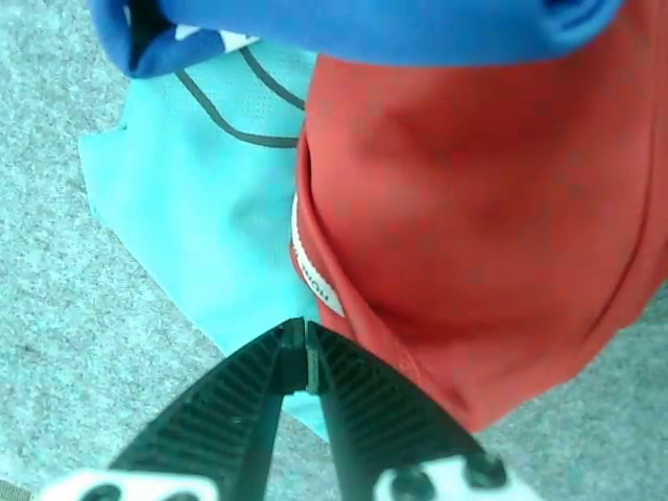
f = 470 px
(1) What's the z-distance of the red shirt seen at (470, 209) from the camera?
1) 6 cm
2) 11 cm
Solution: 2)
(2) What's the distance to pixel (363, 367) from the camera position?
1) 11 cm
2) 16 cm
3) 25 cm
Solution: 1)
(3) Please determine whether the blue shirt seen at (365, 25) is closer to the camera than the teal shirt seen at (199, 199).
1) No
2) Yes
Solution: 2)
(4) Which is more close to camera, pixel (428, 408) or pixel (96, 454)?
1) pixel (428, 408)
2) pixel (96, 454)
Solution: 1)
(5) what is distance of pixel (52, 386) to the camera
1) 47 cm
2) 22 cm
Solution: 2)
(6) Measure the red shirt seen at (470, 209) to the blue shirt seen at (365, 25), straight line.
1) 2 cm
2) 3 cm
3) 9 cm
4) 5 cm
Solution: 4)
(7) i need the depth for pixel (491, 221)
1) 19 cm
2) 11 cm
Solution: 2)
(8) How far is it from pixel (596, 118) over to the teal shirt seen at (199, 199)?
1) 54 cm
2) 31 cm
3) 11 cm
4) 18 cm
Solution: 3)
